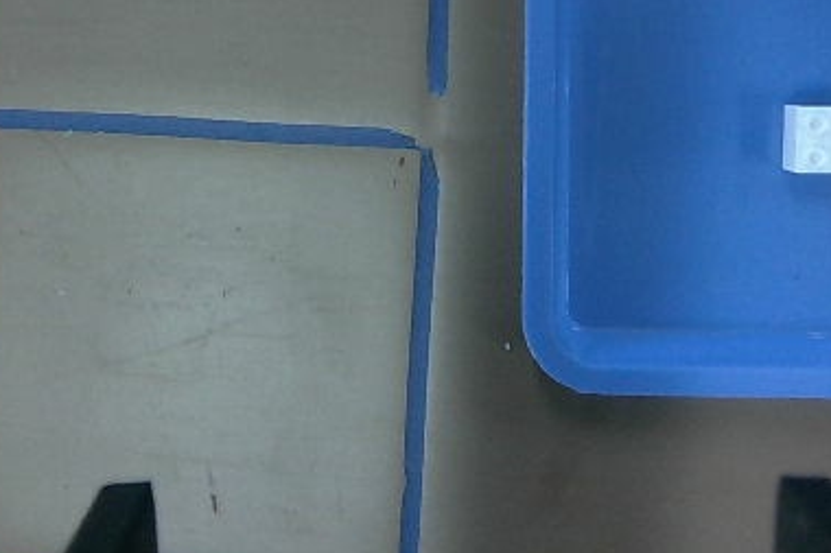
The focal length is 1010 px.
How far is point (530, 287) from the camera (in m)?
0.48
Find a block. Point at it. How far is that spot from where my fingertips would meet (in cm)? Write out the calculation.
Where the fingertips would meet: at (471, 490), depth ≈ 16.0 cm
Block: at (821, 143), depth ≈ 48.2 cm
Ahead = object depth − fingertip depth = 48.2 − 16.0 = 32.2 cm
Right of the fingertips ≈ 19.1 cm
Down from the fingertips ≈ -5.0 cm
Distance = √(ahead² + right² + down²) = √(32.2² + 19.1² + (-5.0)²) = 37.8 cm
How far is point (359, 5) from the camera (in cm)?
51.0
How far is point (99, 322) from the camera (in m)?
0.53
